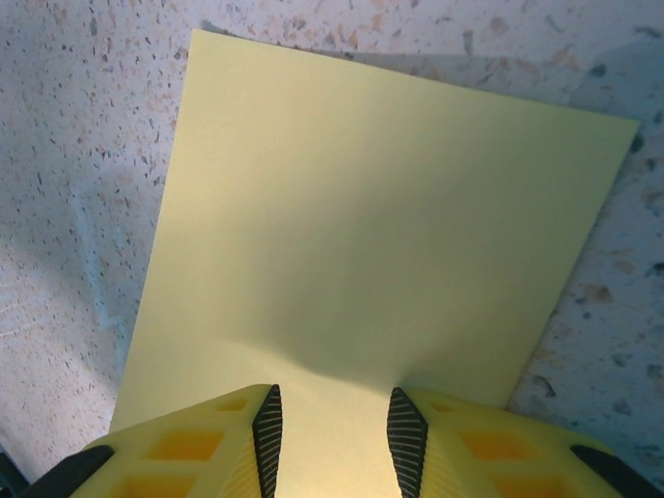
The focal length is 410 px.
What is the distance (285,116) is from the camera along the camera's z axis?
0.089 meters

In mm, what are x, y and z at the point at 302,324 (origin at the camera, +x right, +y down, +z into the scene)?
(-8, 18, 101)

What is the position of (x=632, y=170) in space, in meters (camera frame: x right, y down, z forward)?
(0.042, -0.012, 0.057)

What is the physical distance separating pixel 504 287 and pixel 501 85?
34 millimetres

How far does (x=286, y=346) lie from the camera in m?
0.106

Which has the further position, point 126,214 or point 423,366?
point 126,214

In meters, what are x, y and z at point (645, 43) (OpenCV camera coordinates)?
(0.041, -0.027, 0.053)

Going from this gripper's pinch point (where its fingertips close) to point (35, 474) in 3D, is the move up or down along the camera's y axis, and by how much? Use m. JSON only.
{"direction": "down", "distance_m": 0.155}

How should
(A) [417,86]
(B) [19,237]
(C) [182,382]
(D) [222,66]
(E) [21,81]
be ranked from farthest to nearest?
(B) [19,237] → (E) [21,81] → (C) [182,382] → (D) [222,66] → (A) [417,86]

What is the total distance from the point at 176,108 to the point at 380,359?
8.5 centimetres

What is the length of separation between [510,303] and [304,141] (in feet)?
0.173

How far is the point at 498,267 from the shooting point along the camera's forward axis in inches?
2.80

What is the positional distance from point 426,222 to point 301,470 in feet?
0.275

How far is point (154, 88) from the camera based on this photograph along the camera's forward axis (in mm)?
115

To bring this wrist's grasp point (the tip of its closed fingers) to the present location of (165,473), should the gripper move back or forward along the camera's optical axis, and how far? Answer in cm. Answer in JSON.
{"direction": "back", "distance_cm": 3.6}

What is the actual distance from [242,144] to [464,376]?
72 millimetres

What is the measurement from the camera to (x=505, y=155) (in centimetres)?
6.6

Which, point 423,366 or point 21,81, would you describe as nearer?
point 423,366

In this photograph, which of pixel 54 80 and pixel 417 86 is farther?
pixel 54 80

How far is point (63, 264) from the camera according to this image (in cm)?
18.7

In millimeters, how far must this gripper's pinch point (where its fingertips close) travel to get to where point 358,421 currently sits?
10

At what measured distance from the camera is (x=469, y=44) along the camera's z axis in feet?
0.212

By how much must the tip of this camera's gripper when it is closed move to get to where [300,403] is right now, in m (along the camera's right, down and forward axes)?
(-0.010, 0.006, 0.016)

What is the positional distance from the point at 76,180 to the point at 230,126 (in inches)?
3.74

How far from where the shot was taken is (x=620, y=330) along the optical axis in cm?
6.3

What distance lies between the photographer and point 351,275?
90 millimetres

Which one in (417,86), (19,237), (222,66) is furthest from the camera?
(19,237)
